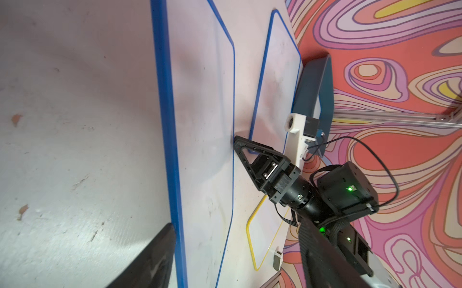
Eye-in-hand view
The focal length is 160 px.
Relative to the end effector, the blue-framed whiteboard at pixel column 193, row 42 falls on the left.
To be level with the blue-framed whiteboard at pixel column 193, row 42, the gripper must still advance 7 inches.
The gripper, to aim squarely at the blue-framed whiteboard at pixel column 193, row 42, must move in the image up.
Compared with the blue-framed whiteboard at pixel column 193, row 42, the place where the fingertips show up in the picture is lower.
